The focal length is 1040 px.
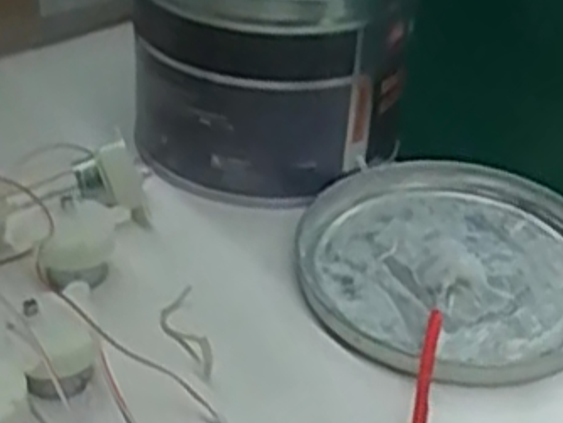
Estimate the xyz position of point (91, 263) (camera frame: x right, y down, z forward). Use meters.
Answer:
(-0.074, 0.020, 0.406)

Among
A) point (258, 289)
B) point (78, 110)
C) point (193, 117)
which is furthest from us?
point (78, 110)

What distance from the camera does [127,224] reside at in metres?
0.424

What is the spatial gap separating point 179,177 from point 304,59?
8.1 centimetres

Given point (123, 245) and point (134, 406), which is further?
point (123, 245)

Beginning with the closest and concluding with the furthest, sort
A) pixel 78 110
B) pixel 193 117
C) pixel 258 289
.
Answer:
pixel 258 289, pixel 193 117, pixel 78 110

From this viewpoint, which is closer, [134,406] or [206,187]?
[134,406]

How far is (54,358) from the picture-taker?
1.161 ft

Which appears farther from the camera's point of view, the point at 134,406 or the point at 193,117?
the point at 193,117

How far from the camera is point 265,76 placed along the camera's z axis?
1.490 ft

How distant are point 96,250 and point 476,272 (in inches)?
6.11

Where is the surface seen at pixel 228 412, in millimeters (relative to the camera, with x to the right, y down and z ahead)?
(-19, 70, 366)

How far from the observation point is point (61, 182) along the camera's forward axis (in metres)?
0.439

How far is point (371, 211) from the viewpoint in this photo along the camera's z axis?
18.18 inches

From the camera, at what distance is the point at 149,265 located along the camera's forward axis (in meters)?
0.427

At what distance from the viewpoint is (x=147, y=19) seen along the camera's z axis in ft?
1.496

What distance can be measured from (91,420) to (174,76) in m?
0.164

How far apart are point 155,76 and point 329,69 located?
3.02 inches

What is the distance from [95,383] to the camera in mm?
367

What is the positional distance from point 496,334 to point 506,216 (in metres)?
0.074

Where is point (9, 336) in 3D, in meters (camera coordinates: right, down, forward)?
(-0.092, 0.042, 0.356)

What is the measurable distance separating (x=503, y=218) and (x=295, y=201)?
0.308 ft

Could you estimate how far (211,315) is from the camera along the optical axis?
40.7 centimetres
